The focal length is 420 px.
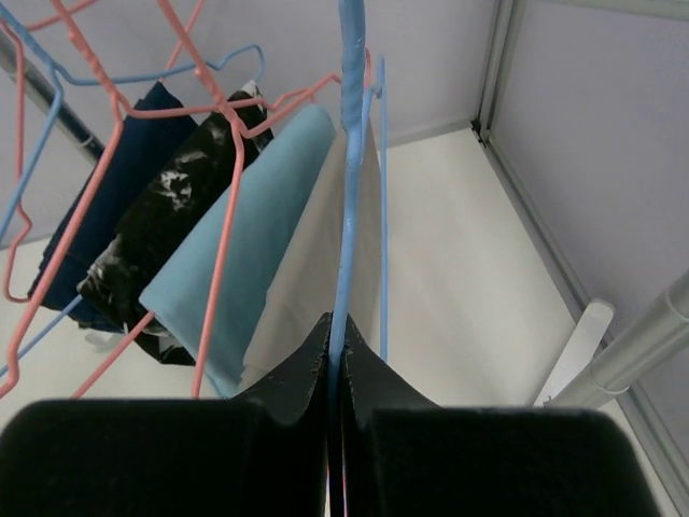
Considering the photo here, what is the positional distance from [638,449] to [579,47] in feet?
1.45

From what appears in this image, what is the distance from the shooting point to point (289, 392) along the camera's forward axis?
8.1cm

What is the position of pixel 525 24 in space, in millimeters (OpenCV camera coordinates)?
(235, -308, 540)

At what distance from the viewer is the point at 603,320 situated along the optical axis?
49.8 centimetres

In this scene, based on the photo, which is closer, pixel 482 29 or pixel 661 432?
pixel 661 432

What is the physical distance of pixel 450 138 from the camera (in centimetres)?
70.5

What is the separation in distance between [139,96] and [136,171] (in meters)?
0.20

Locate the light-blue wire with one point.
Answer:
(347, 215)

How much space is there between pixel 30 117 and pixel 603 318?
76.3cm

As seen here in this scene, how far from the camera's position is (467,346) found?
20.78 inches

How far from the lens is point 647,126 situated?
15.48 inches

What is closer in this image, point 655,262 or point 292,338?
point 292,338

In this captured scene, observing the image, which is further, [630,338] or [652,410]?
[652,410]

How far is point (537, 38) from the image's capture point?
523 mm

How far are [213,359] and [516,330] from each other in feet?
1.24

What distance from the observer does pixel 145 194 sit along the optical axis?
13.73 inches

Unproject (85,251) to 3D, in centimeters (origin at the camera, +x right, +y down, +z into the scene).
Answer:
(-24.2, -1.0, 39.0)

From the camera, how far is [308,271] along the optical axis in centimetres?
31.7
